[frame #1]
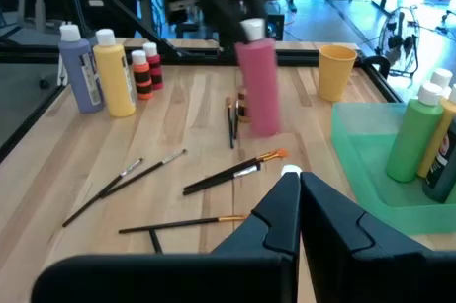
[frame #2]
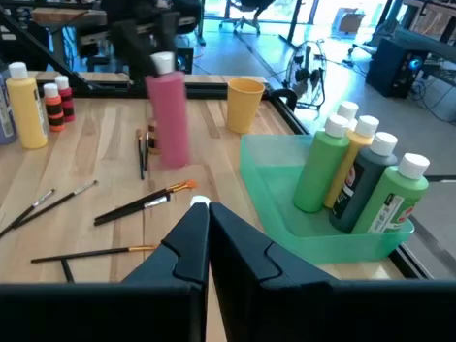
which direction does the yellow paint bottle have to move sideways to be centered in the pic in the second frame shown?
right
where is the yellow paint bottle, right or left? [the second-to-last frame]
left
